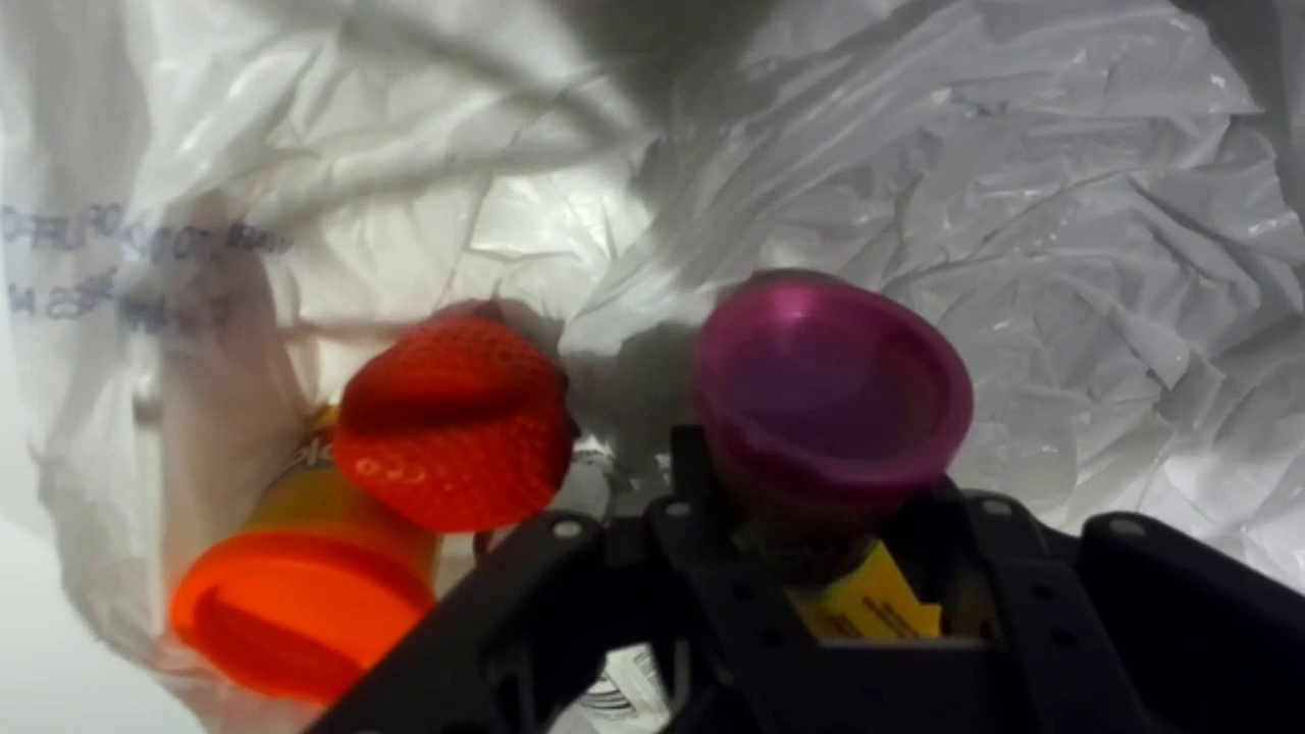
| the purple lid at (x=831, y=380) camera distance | 15 centimeters |
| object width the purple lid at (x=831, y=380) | 5 centimeters |
